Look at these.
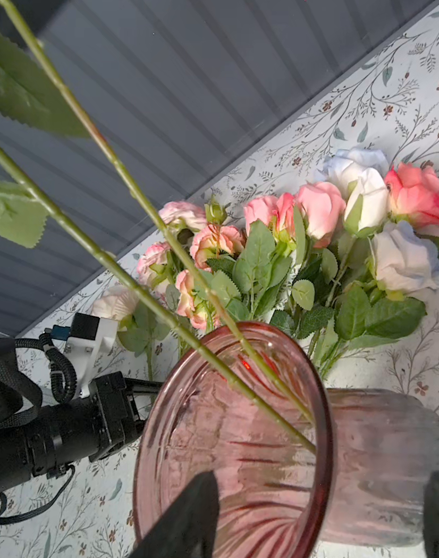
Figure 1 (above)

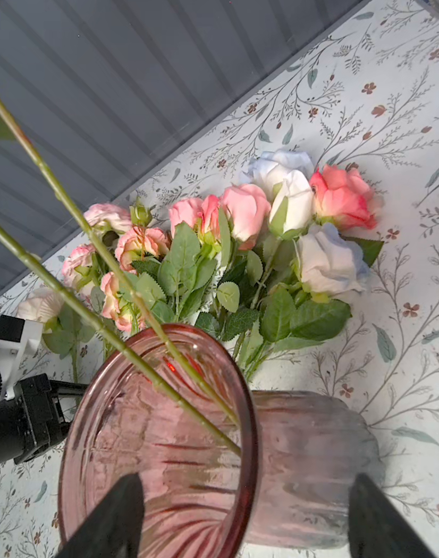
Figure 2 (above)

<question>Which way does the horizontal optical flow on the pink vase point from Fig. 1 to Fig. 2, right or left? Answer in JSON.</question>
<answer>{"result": "left"}</answer>
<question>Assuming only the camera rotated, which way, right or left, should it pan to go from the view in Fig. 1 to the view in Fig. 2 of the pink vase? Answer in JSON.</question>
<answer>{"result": "right"}</answer>
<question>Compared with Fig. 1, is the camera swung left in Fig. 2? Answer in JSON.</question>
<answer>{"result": "no"}</answer>
